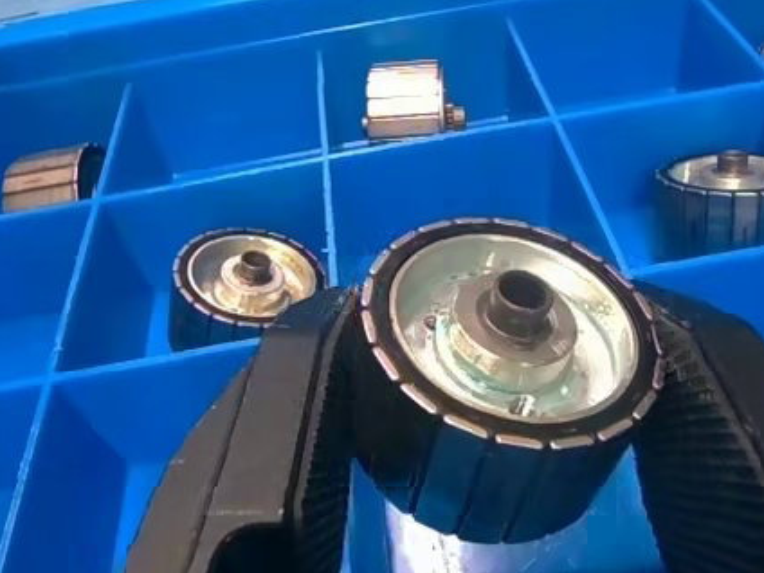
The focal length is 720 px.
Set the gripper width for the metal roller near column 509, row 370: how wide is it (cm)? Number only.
3.4

